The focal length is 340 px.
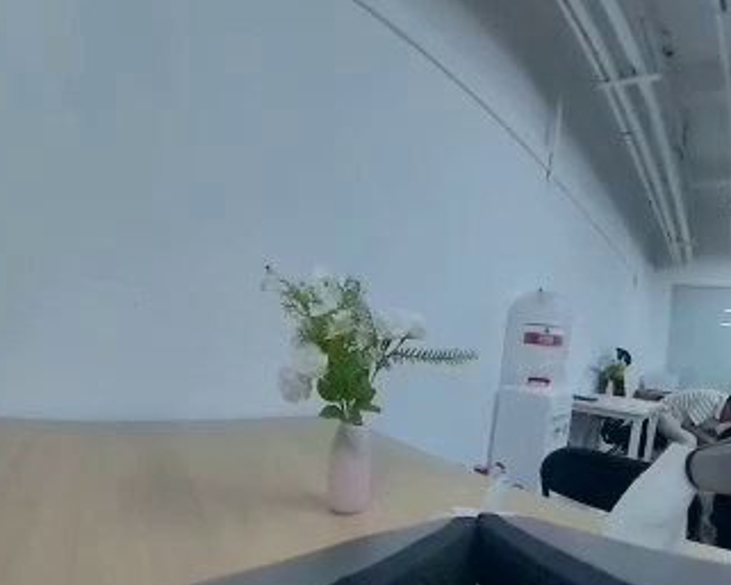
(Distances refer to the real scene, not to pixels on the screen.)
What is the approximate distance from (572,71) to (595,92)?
374 mm

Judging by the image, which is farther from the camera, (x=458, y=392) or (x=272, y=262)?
(x=458, y=392)

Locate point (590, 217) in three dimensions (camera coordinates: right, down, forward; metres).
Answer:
(1.650, -0.642, 2.235)

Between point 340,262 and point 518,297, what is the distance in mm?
1004

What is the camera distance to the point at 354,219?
1.093 m

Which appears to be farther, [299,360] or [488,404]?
[488,404]

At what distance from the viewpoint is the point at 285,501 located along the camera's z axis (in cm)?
44.0

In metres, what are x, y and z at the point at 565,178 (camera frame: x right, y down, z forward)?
(1.261, -0.810, 1.995)

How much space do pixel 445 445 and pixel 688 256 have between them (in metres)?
4.260

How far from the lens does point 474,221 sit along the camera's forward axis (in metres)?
1.436

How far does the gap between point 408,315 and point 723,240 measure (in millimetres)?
5101

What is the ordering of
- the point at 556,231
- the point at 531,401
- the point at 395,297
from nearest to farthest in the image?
1. the point at 395,297
2. the point at 531,401
3. the point at 556,231

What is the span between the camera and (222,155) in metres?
0.871

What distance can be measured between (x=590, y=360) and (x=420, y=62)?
2299 mm

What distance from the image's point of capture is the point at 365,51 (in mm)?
1116

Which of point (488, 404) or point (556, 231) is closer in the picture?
point (488, 404)

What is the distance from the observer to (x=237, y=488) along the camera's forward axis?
1.537 ft

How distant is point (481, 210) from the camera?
1.466 meters

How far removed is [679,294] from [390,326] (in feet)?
15.832

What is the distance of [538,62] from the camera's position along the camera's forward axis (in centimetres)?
182.7

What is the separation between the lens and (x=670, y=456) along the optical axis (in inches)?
5.09

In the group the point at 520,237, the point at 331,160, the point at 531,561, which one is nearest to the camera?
the point at 531,561

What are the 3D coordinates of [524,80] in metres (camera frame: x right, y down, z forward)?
(0.816, -1.259, 1.720)
